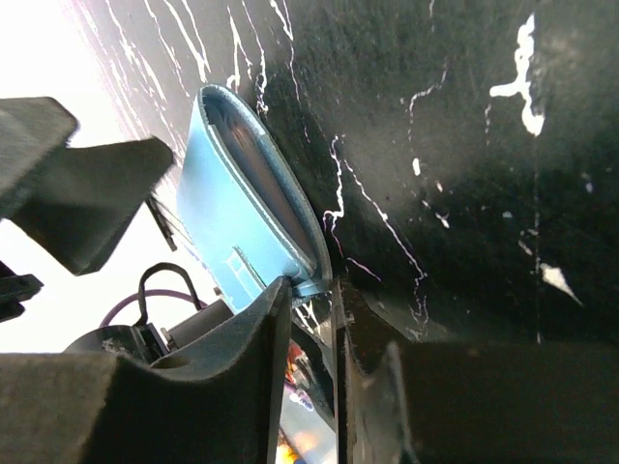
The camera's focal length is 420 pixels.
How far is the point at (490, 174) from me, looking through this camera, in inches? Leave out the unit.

2.9

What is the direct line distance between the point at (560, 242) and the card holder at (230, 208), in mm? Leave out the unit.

112

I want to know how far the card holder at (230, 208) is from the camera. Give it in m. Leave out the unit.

0.154

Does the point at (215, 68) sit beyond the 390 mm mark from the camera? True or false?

false

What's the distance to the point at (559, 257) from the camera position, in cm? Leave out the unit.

6.8

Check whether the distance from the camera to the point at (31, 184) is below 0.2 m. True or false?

true

